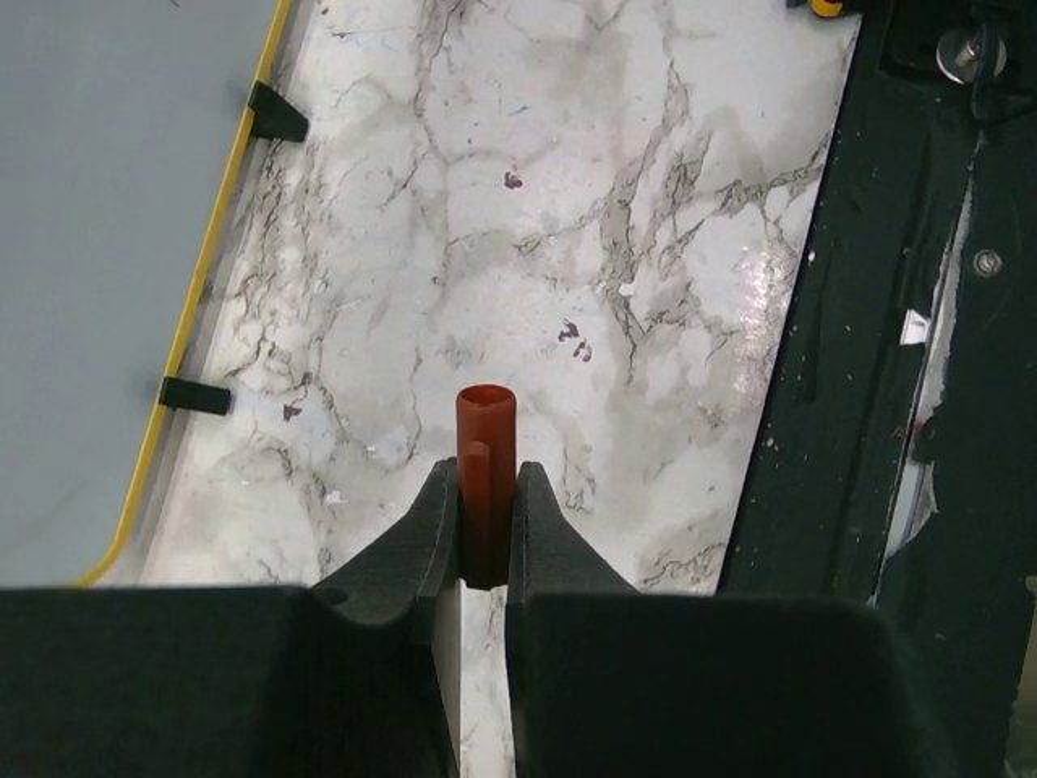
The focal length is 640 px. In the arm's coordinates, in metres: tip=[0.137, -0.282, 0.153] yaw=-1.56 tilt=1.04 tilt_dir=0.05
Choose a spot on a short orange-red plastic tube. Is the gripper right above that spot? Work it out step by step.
Short orange-red plastic tube: pixel (483, 425)
Going straight down, the gripper lands at: (495, 477)
Error right in the image: about 0.003 m
Error up in the image: about 0.007 m
Image right, in the arm's axes = (cos(yaw), sin(yaw)) = (cos(-1.56), sin(-1.56)) = (0.011, -1.000)
Image up, in the arm's axes = (-sin(yaw), cos(yaw)) = (1.000, 0.011)
Move = error right * image right + error up * image up = 0.003 * (0.011, -1.000) + 0.007 * (1.000, 0.011) = (0.007, -0.003) m
New position = tip + move = (0.137, -0.282) + (0.007, -0.003) = (0.144, -0.285) m
Distance to move = sqrt(0.007^2 + (-0.003)^2) = 0.008 m
Lined up (within 0.02 m)? 0.008 < 0.02, so yes
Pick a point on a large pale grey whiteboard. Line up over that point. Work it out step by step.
Large pale grey whiteboard: pixel (114, 180)
Going straight down, the gripper lands at: (495, 477)
Error right in the image: about -0.159 m
Error up in the image: about 0.119 m
Image right, in the arm's axes = (cos(yaw), sin(yaw)) = (cos(-1.56), sin(-1.56)) = (0.011, -1.000)
Image up, in the arm's axes = (-sin(yaw), cos(yaw)) = (1.000, 0.011)
Move = error right * image right + error up * image up = -0.159 * (0.011, -1.000) + 0.119 * (1.000, 0.011) = (0.117, 0.160) m
New position = tip + move = (0.137, -0.282) + (0.117, 0.160) = (0.254, -0.122) m
Distance to move = sqrt(0.117^2 + 0.160^2) = 0.198 m
Lined up before the move (within 0.02 m)? 0.198 >= 0.02, so no
